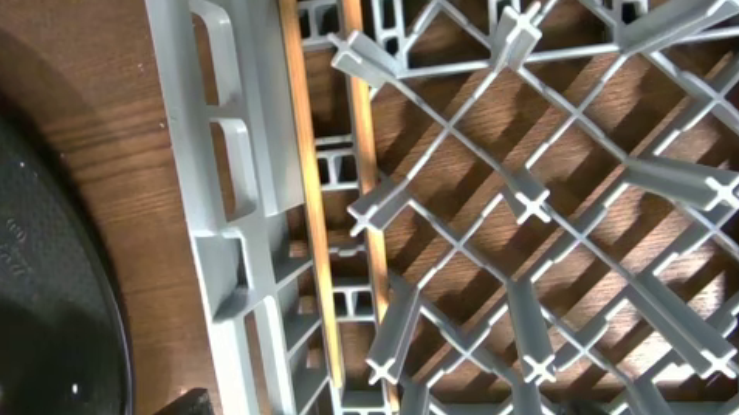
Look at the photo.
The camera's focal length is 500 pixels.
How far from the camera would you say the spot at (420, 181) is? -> 25 cm.
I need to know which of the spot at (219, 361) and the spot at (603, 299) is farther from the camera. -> The spot at (603, 299).
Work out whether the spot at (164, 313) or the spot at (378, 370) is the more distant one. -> The spot at (164, 313).
